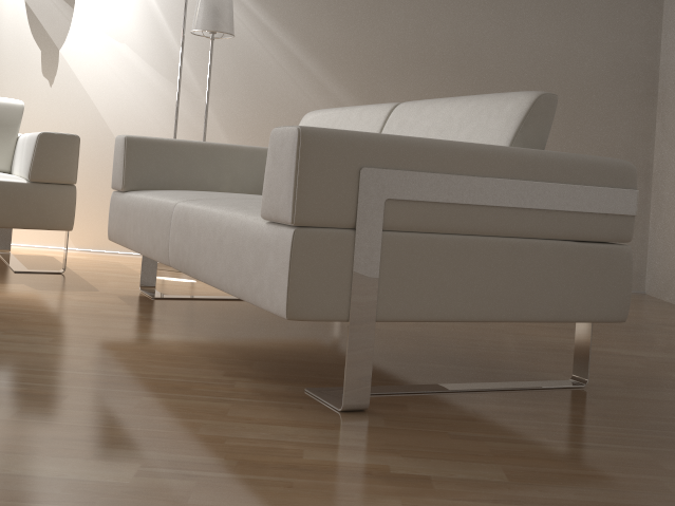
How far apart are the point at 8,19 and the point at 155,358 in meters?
3.17

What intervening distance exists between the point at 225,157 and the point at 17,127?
132cm

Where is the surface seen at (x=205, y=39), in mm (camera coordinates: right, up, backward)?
(-701, 1130, -4816)

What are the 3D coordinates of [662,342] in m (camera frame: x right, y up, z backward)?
(1.12, -0.30, -3.24)

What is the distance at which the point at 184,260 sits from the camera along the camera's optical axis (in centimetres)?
250

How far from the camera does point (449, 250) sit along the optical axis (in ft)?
6.58

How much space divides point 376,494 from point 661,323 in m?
2.60

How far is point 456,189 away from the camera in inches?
78.5

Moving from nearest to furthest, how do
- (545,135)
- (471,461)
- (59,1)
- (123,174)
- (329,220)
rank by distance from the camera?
(471,461) → (329,220) → (545,135) → (123,174) → (59,1)

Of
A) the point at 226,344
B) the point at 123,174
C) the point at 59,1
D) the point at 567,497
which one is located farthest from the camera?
the point at 59,1

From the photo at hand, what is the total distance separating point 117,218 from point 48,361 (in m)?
1.14

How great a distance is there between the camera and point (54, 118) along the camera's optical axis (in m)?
4.84

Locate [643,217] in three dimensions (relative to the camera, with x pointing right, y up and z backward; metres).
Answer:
(1.62, 0.19, -4.90)

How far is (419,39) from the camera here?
4.82 meters

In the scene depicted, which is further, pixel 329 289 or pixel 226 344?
pixel 226 344

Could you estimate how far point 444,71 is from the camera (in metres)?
4.83

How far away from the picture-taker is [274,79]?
4832mm

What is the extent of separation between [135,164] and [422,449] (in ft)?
6.25

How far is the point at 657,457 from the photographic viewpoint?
1.79 meters

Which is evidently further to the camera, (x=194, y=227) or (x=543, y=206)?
(x=194, y=227)

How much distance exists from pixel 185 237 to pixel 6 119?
2.09m

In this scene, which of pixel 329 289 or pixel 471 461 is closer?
pixel 471 461

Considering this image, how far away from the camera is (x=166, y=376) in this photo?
2.14 meters
